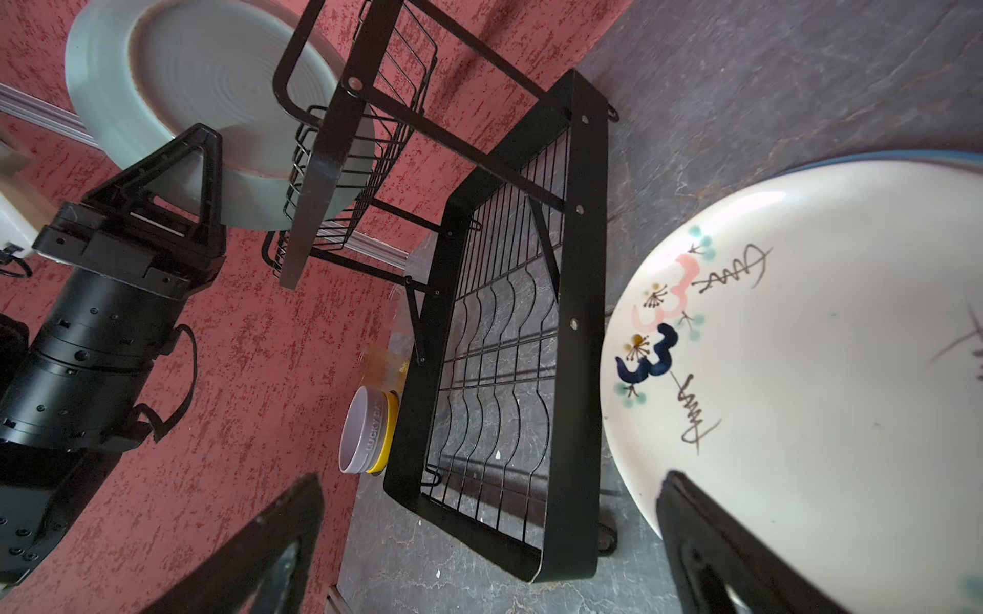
Is the stacked bowls at (366, 430) further left than the gripper is? Answer: yes
How much more forward travel do the fingers need to be level with the stacked bowls at (366, 430)? Answer: 281 millimetres
gripper to the flowered plate at (825, 346): go left or go right? Answer: right
How deep is the flowered plate at (825, 346) relative to the fingertips, in the gripper's pointing direction? Answer: 75 millimetres
